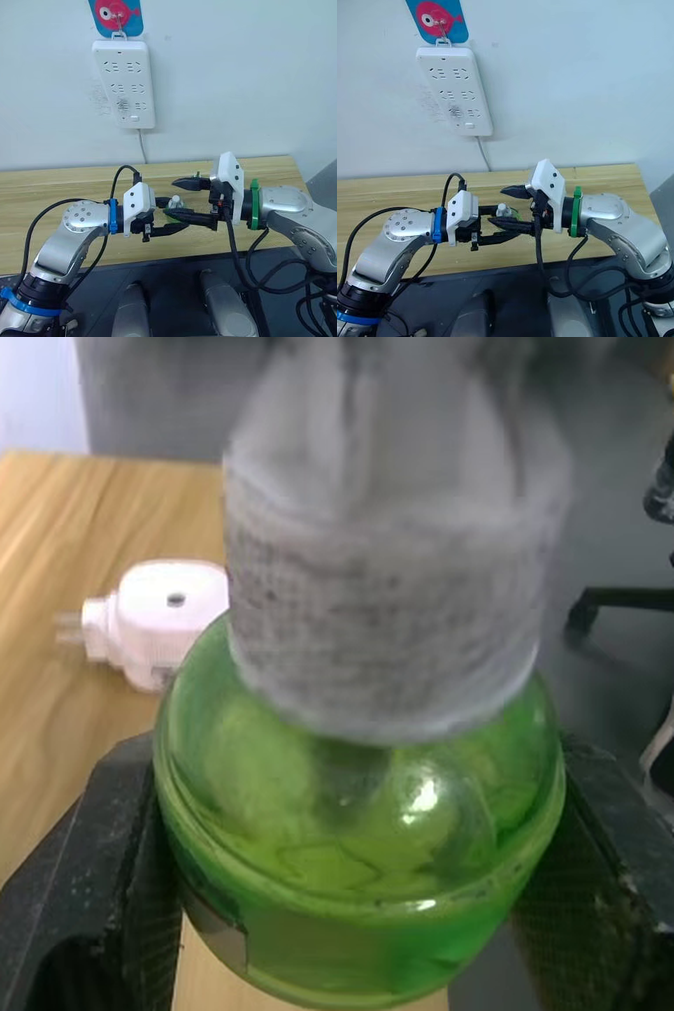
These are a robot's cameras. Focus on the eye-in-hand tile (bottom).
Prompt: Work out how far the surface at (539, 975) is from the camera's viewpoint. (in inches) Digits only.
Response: 3.0

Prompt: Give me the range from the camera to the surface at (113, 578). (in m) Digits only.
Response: 0.393

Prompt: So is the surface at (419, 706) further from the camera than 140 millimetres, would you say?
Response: no

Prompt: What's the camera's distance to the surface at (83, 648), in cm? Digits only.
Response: 34.6

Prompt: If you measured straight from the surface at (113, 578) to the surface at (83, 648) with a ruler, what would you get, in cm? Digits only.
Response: 6.3

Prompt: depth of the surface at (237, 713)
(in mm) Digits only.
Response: 63

